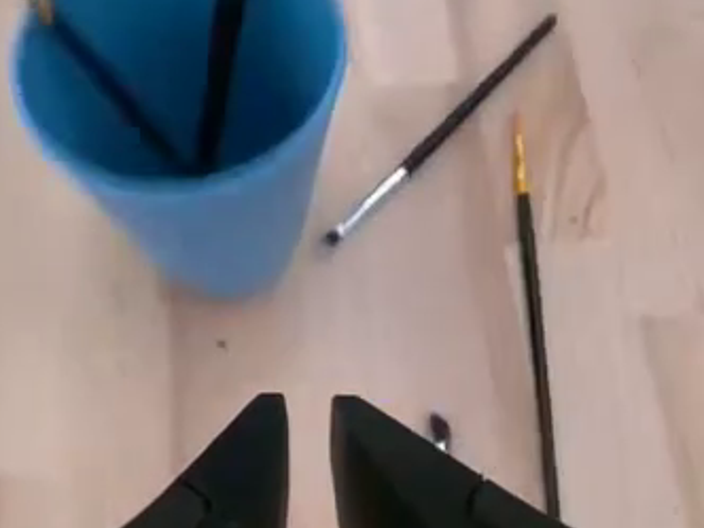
From this vantage point, how far off is pixel (x=98, y=467)?
A. 0.249 meters B. 0.156 meters
A
Distance of pixel (x=329, y=325) relative to the cup at (x=179, y=104)?
A. 0.171 meters B. 0.062 meters C. 0.103 meters D. 0.283 meters
C
Is distance camera to pixel (x=329, y=325) smaller than 0.17 meters?
A. Yes B. No
B
Is pixel (x=588, y=22) nearer the camera than the cup at (x=179, y=104), or is it the reverse?
A. the cup at (x=179, y=104) B. pixel (x=588, y=22)
A
Pixel (x=505, y=198) is how far from the camera?
A. 0.581 meters B. 0.302 meters
B
